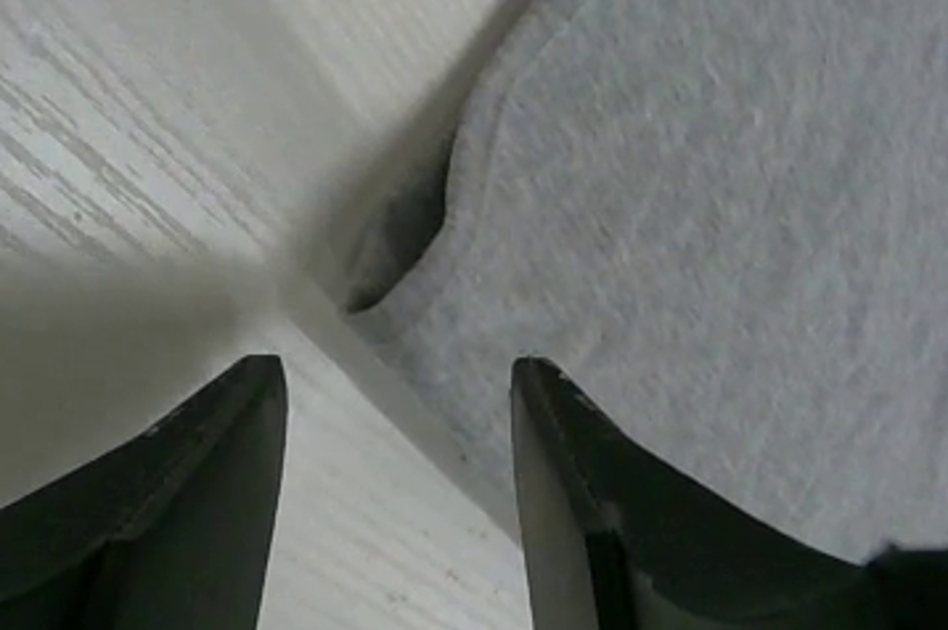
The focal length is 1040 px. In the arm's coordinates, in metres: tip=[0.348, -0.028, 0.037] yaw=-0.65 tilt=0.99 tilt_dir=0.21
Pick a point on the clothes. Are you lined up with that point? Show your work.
Clothes: pixel (816, 146)
Spot straight below the gripper: (291, 350)
Gap right in the image ≈ 0.172 m
Gap up in the image ≈ 0.024 m
Image right, in the arm's axes = (cos(yaw), sin(yaw)) = (cos(-0.65), sin(-0.65)) = (0.796, -0.605)
Image up, in the arm's axes = (-sin(yaw), cos(yaw)) = (0.605, 0.796)
Move = gap right * image right + gap up * image up = 0.172 * (0.796, -0.605) + 0.024 * (0.605, 0.796) = (0.151, -0.085) m
Target = tip + move = (0.348, -0.028) + (0.151, -0.085) = (0.499, -0.113) m
Distance to move = sqrt(0.151^2 + (-0.085)^2) = 0.173 m
Lined up (within 0.02 m)? 0.173 >= 0.02, so no
